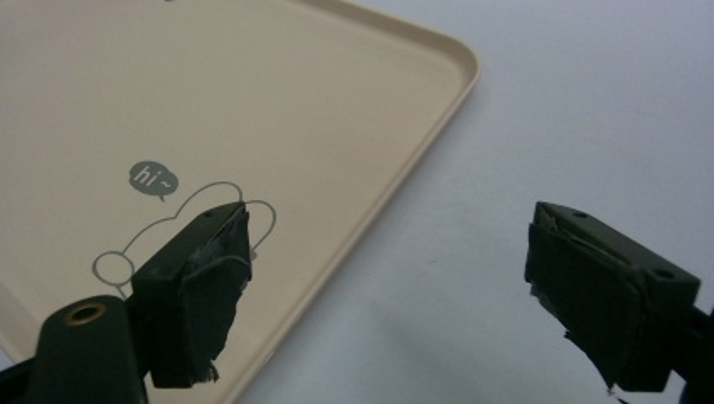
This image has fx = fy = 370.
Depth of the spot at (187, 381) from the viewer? 6.9 cm
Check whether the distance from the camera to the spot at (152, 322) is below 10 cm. yes
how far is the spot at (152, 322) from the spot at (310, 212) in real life 11.5 cm
